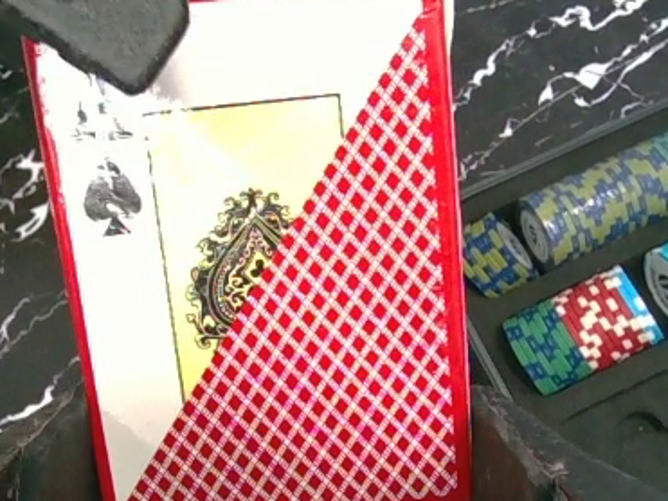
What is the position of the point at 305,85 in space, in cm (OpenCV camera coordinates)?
(-0.4, -2.5, 12.2)

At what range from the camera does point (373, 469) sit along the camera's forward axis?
12.5 cm

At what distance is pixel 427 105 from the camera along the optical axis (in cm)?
12.2

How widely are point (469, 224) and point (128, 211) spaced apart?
0.276 m

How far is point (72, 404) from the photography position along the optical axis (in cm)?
11.9

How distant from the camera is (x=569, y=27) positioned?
0.484 m

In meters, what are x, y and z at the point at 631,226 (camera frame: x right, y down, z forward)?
(0.139, -0.011, 0.369)

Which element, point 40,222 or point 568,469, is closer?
point 568,469

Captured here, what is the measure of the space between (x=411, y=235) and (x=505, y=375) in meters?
0.243

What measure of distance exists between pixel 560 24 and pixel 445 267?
0.405m

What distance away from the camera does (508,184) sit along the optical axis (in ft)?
1.281

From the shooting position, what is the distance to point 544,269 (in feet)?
1.227

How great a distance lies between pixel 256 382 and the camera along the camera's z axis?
125mm

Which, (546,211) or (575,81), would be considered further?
(575,81)

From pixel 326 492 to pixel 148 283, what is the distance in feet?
0.146

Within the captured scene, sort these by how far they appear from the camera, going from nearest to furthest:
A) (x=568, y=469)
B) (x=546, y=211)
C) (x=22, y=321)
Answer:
(x=568, y=469)
(x=546, y=211)
(x=22, y=321)

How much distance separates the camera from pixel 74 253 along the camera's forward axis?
12.3 centimetres

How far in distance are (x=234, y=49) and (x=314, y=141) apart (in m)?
0.018

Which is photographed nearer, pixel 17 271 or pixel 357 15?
pixel 357 15

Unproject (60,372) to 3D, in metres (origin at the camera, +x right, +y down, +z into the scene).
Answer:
(-0.153, 0.068, 0.429)

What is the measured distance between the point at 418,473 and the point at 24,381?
0.358m

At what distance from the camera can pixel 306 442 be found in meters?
0.125

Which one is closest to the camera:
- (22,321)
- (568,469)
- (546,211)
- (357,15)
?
(568,469)
